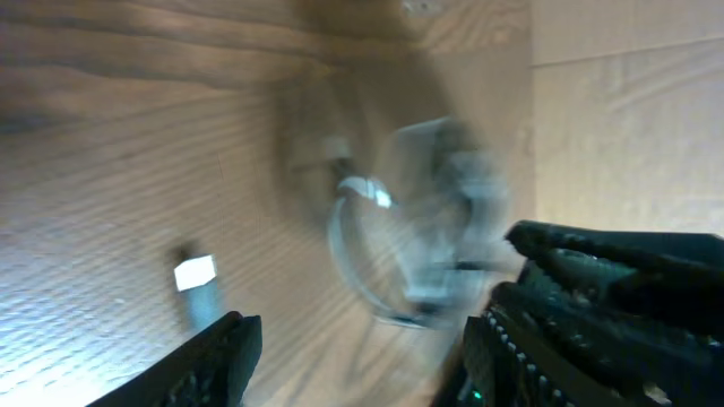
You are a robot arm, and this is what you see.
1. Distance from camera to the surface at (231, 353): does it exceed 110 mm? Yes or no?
No
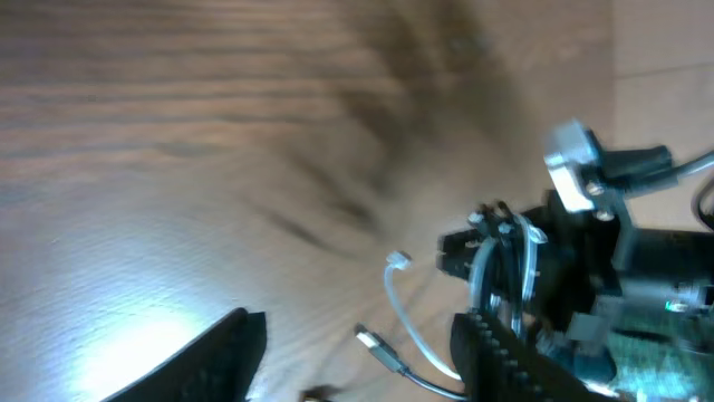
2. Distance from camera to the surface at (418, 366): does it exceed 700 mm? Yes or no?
No
